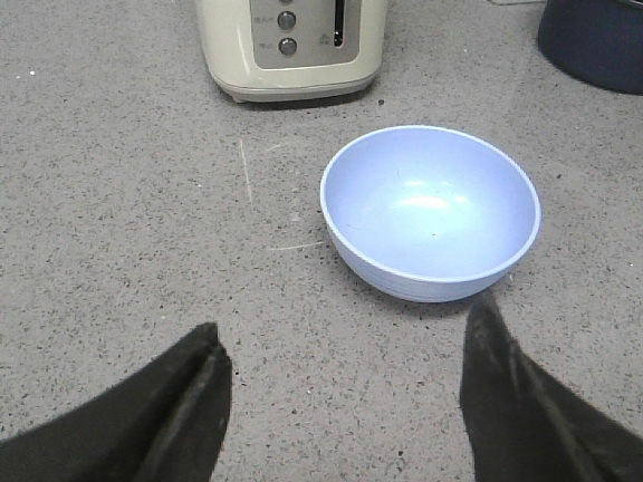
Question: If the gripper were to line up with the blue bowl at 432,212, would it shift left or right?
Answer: right

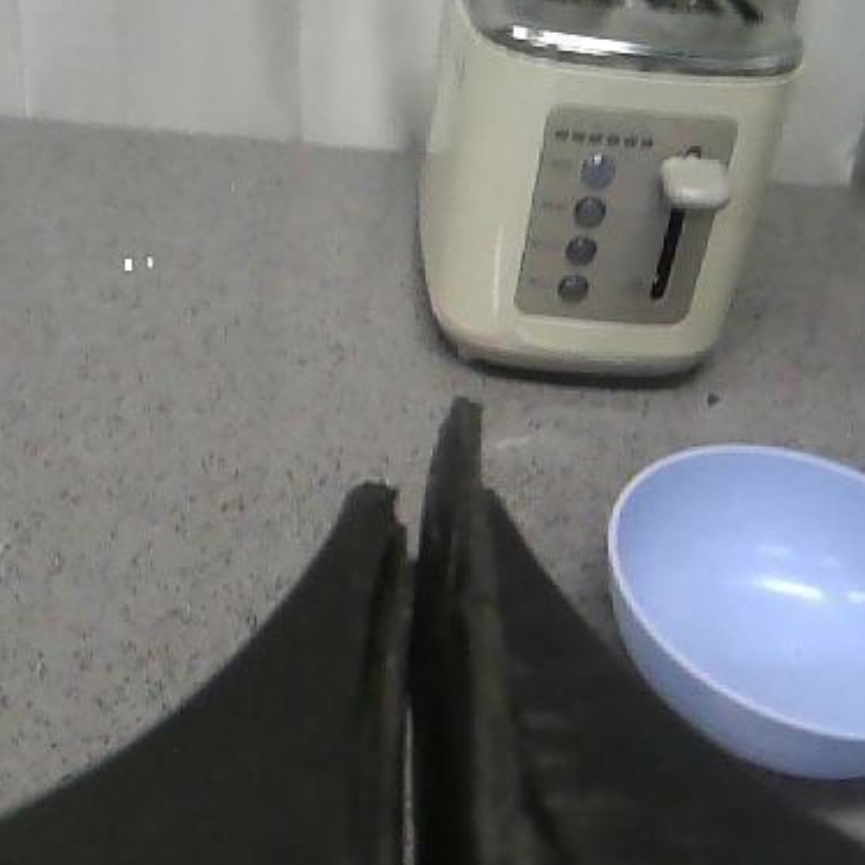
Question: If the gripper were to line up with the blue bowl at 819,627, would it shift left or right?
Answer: right

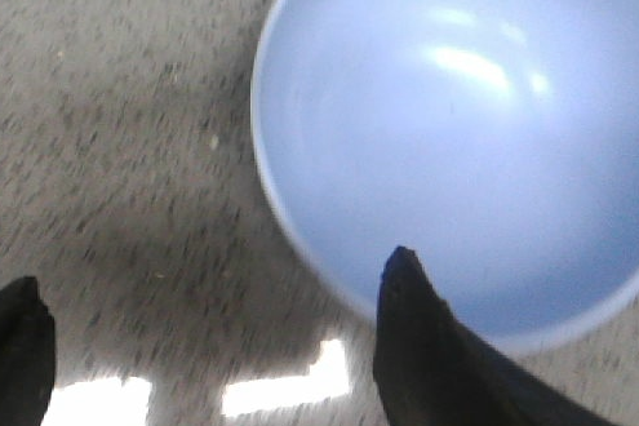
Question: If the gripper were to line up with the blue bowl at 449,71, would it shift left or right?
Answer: right

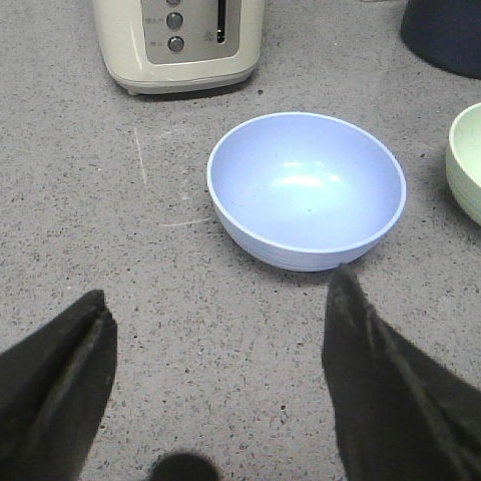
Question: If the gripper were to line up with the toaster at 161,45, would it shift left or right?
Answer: left

